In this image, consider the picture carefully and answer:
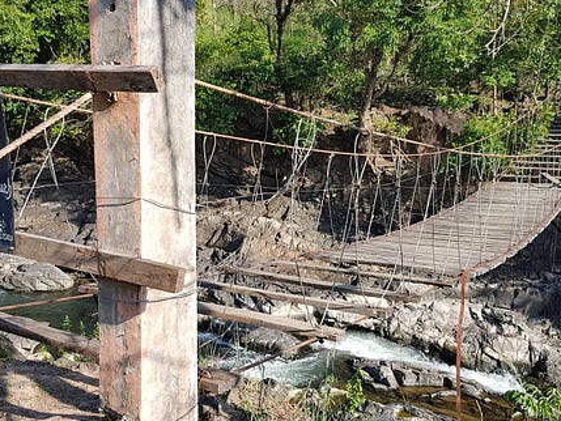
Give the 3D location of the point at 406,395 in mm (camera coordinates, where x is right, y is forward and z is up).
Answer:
(1097, 5691, -1618)

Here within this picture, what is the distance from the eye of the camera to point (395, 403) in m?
5.42

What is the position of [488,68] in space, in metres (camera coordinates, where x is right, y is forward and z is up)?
(2.92, 9.06, 1.99)

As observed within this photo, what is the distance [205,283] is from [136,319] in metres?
1.61

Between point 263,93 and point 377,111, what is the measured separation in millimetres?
1838

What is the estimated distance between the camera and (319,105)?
33.5ft

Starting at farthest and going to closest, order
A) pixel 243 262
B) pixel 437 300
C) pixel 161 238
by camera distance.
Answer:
pixel 437 300 > pixel 243 262 > pixel 161 238

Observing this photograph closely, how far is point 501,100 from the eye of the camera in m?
9.89

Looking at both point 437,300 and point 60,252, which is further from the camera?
point 437,300

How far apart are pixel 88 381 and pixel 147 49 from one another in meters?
2.05

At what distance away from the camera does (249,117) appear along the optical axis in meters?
10.2

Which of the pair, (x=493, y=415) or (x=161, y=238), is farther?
(x=493, y=415)

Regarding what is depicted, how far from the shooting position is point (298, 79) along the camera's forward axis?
964cm

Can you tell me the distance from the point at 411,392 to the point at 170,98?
4992mm

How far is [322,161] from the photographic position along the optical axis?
964 cm

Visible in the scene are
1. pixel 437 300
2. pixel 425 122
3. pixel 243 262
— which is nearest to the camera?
pixel 243 262

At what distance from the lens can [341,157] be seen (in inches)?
386

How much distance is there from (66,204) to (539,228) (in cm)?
744

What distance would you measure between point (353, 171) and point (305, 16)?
9.78 feet

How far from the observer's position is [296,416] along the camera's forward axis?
325 centimetres

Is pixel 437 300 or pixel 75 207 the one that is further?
pixel 75 207

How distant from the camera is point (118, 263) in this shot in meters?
1.28

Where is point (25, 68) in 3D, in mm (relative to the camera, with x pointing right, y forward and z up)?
(-512, 1274, 285)
